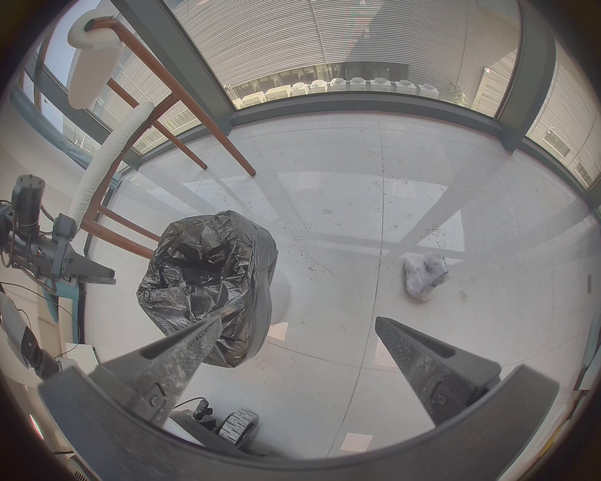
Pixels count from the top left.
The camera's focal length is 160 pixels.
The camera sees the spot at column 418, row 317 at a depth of 320 mm.
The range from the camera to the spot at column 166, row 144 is 1007 mm.
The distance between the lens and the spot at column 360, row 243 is 421 mm.
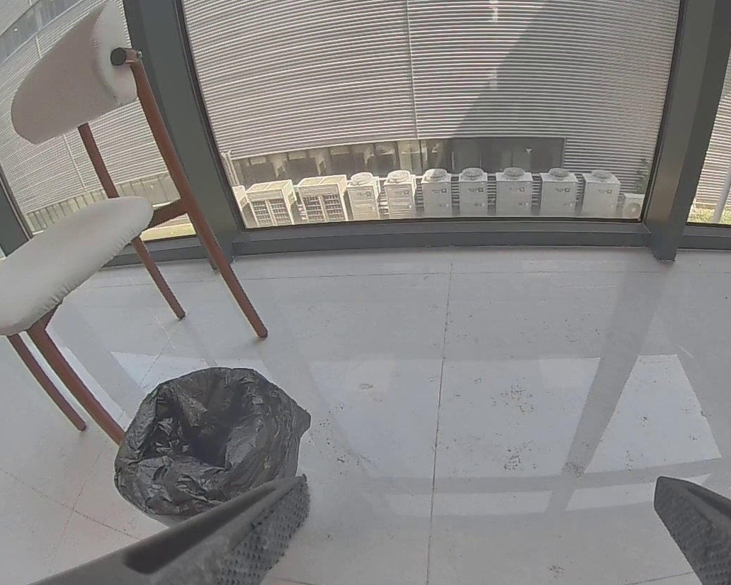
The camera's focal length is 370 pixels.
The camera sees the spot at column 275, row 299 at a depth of 1106 mm.
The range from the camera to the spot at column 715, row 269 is 780 mm.
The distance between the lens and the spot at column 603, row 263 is 924 mm.
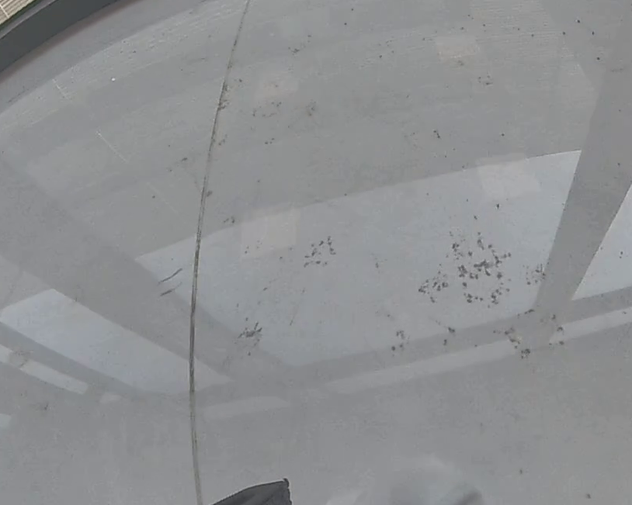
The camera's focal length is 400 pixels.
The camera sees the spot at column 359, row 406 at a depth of 176 mm.
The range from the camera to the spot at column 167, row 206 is 292 mm.
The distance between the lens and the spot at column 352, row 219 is 231 mm.
